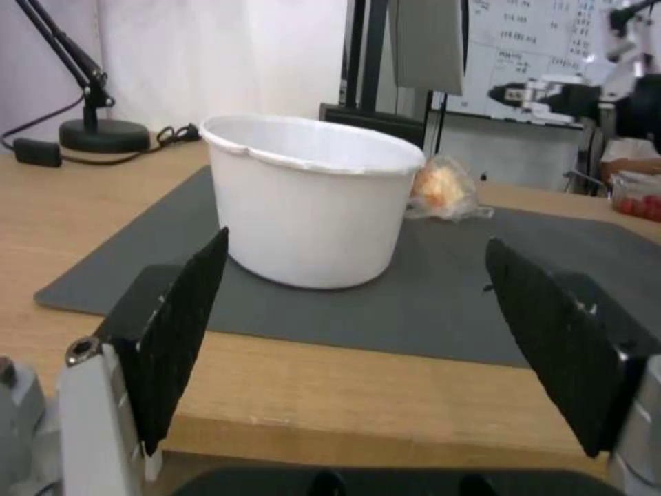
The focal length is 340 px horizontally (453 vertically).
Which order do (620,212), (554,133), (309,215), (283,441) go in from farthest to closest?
(554,133)
(620,212)
(309,215)
(283,441)

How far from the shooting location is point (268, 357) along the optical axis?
233mm

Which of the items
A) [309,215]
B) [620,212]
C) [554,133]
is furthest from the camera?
[554,133]

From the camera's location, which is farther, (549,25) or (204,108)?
(549,25)

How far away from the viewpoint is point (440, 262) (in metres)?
0.388

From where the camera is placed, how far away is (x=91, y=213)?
14.88 inches

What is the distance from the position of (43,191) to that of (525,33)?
127.97 inches

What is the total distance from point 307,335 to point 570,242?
0.456 meters

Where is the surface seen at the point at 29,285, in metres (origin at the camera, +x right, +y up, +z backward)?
(-0.236, -0.022, -0.260)

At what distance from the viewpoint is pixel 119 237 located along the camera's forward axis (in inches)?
13.24

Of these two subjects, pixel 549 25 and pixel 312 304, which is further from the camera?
pixel 549 25

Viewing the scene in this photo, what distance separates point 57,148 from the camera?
0.483m

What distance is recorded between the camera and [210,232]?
371 mm

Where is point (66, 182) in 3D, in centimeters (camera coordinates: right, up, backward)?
(-35.4, 6.7, -44.5)

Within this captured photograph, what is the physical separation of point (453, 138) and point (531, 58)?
2.503 feet

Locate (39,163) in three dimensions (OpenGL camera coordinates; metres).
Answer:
(-0.421, 0.093, -0.480)

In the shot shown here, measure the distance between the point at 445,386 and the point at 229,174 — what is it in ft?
0.680

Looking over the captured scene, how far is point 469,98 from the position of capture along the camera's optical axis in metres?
2.845

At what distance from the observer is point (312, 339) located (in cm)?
25.1

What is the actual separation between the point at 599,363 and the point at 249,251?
0.259 meters

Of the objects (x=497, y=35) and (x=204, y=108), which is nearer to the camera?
(x=204, y=108)

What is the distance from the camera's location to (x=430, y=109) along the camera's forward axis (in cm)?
279.3

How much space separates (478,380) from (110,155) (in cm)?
63.1
